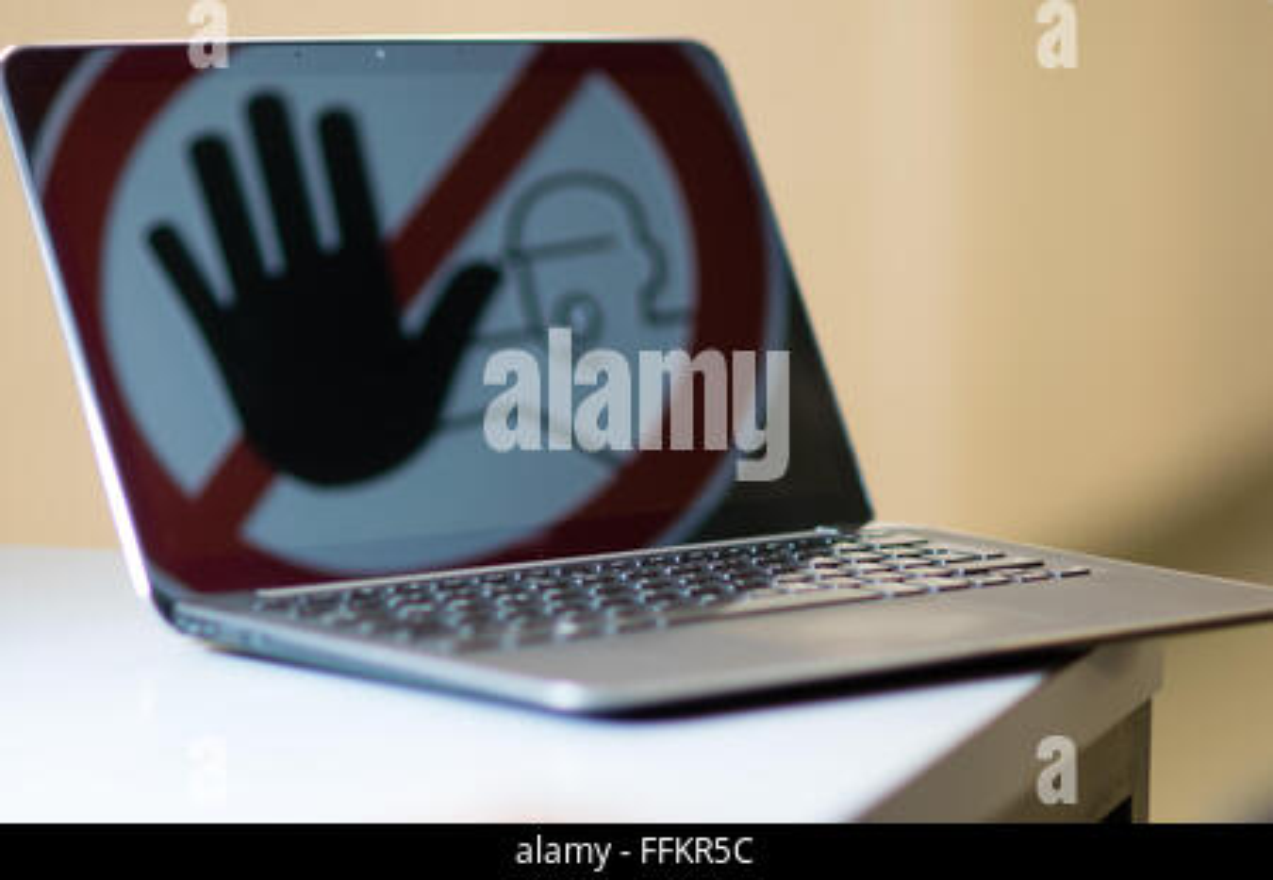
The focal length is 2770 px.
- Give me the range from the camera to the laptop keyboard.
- ~0.834 m
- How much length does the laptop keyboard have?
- ~0.250 m
